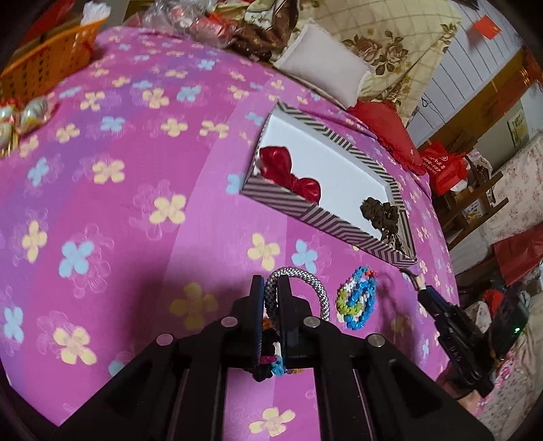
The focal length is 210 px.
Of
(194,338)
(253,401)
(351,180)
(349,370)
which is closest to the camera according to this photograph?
(349,370)

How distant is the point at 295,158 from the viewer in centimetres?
32.3

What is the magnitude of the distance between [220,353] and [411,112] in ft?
4.034

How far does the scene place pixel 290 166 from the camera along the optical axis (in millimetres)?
270

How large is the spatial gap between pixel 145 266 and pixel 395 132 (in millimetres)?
907

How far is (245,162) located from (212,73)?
0.291 metres

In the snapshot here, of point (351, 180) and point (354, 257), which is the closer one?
point (354, 257)

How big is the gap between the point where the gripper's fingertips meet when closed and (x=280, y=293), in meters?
0.026

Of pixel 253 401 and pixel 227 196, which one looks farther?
pixel 227 196

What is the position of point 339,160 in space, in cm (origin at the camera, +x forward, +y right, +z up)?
(39.5, 13.9, 13.7)

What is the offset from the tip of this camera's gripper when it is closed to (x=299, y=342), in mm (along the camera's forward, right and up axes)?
(-58, 11, -10)

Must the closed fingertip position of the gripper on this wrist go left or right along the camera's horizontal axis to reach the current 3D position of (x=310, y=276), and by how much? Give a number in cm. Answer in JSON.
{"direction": "right", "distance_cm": 2.7}

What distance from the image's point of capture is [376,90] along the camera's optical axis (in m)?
0.795

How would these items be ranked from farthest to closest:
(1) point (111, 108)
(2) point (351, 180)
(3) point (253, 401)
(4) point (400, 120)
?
1. (4) point (400, 120)
2. (2) point (351, 180)
3. (1) point (111, 108)
4. (3) point (253, 401)

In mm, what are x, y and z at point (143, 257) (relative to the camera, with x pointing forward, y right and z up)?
(156, -112, -26)

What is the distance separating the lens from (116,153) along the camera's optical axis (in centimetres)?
18.2

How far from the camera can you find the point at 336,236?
0.912 feet

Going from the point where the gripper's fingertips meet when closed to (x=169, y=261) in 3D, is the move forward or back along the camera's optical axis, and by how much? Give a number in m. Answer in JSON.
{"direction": "forward", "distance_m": 0.036}

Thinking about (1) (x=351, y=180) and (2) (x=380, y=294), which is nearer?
(2) (x=380, y=294)

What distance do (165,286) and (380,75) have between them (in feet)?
3.937

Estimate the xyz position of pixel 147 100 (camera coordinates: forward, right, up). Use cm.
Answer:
(23.4, -19.0, 19.6)

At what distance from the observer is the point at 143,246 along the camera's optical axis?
0.160m

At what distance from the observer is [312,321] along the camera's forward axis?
0.261 ft

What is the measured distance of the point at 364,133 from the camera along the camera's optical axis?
601 mm

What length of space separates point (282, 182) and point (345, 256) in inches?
5.21

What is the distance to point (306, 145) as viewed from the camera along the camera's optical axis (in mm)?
359

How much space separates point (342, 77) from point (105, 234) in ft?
3.230
